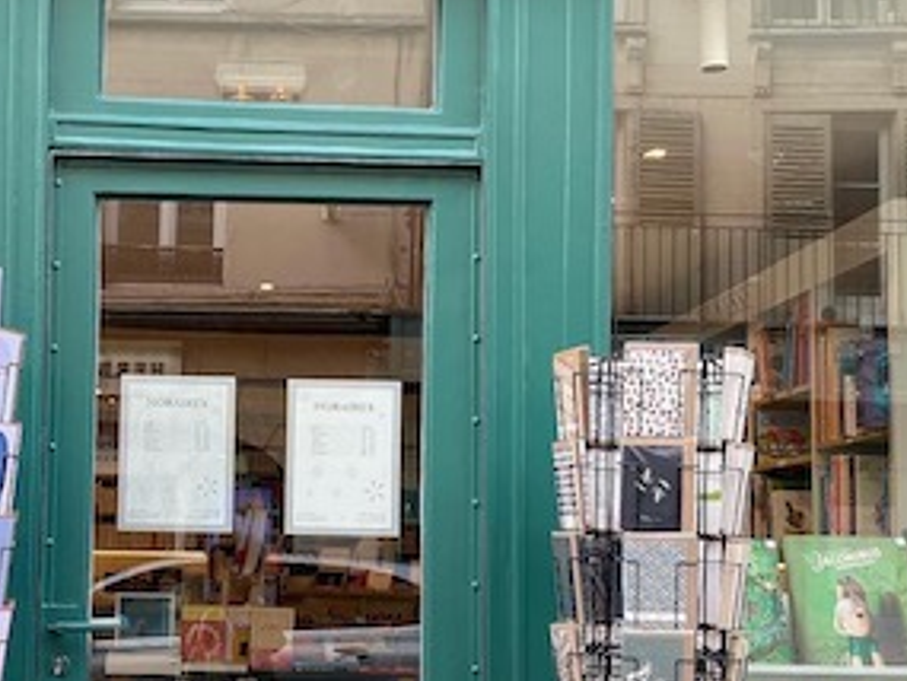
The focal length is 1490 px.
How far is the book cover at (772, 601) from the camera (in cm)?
404.3
